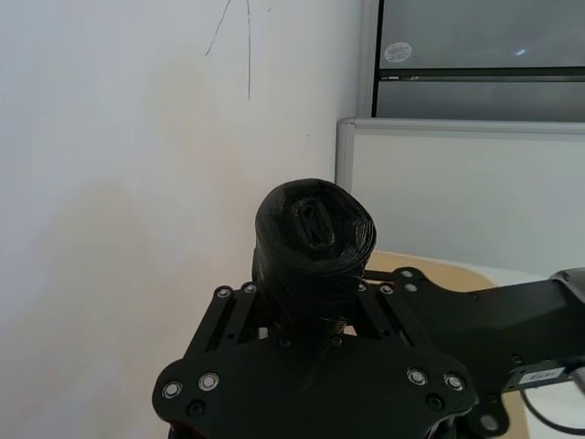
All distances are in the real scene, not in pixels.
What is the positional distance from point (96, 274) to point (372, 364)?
15.5 cm

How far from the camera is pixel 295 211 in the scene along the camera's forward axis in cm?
13.6

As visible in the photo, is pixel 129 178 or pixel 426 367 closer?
pixel 426 367

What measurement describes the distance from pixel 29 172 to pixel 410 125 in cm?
77.7

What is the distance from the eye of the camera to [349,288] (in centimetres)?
13.3

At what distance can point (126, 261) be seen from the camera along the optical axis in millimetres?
214

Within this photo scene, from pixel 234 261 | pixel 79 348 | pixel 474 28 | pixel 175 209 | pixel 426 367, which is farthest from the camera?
pixel 474 28

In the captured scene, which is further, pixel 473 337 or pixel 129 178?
pixel 129 178

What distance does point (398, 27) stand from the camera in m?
1.038

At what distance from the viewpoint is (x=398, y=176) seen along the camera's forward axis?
85.8 centimetres

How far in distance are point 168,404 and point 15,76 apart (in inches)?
5.39

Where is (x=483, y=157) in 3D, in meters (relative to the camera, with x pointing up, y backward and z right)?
(0.140, -0.795, 0.428)

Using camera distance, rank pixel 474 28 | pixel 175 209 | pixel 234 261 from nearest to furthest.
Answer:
1. pixel 175 209
2. pixel 234 261
3. pixel 474 28

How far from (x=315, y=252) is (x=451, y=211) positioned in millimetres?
813

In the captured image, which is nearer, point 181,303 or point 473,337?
point 473,337

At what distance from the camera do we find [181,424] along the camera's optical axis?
0.096 m

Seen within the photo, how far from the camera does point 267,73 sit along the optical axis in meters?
0.386

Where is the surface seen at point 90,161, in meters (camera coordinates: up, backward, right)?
(0.030, -0.179, -0.101)

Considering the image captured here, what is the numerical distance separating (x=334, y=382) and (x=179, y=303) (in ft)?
0.629

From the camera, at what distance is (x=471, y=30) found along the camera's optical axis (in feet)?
3.243

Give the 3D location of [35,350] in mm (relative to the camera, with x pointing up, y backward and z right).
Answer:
(-60, -164, -118)

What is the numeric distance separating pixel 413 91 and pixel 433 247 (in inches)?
19.52

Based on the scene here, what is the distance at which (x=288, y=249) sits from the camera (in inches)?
4.98
